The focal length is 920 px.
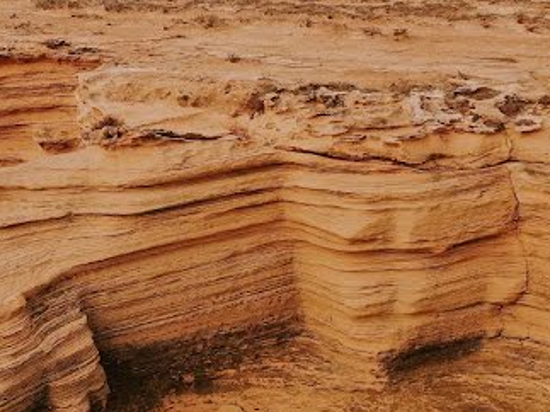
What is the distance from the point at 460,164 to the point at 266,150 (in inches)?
64.3

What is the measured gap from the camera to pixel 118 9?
14.5 m

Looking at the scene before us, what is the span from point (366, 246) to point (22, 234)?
2.93m

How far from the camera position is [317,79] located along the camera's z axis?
9.73 m

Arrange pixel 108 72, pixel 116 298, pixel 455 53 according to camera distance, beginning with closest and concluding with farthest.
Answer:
1. pixel 116 298
2. pixel 108 72
3. pixel 455 53

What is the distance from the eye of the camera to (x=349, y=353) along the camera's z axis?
853 centimetres

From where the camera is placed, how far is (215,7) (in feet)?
49.1

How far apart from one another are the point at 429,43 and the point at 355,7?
3029 millimetres

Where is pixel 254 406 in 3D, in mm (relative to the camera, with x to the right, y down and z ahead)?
(-212, 1789, 8536)

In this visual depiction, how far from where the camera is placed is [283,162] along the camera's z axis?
828 cm

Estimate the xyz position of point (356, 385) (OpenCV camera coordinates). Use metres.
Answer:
(0.68, 1.58, 8.58)

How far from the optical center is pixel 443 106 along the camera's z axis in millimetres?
8650

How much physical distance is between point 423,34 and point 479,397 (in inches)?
243

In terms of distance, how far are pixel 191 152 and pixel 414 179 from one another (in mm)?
1897

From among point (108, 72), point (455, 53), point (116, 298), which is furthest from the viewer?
point (455, 53)

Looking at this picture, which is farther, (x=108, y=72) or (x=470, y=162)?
(x=108, y=72)

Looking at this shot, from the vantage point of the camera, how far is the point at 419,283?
8.29 metres

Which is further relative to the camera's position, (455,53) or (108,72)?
(455,53)

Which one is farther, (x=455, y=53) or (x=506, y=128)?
(x=455, y=53)

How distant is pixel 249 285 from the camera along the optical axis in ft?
28.0

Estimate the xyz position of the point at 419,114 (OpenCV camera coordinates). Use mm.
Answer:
(1223, -805, 8278)

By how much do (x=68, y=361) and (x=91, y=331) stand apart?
1.42ft

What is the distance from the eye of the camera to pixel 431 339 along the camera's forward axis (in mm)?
8541
